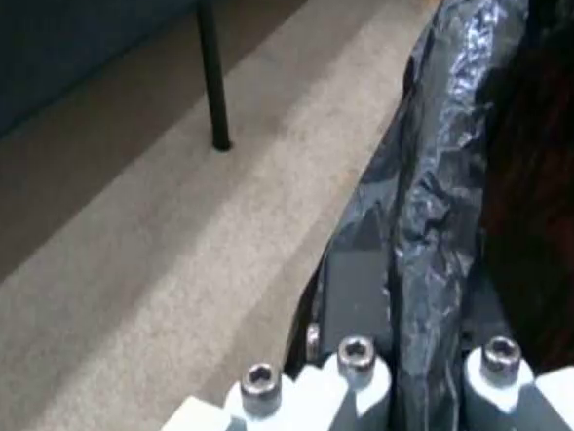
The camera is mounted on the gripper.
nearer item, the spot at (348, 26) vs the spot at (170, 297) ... The spot at (170, 297)
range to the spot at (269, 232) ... 64 centimeters
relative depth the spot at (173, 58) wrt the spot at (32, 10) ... 50 centimeters
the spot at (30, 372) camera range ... 53 centimeters
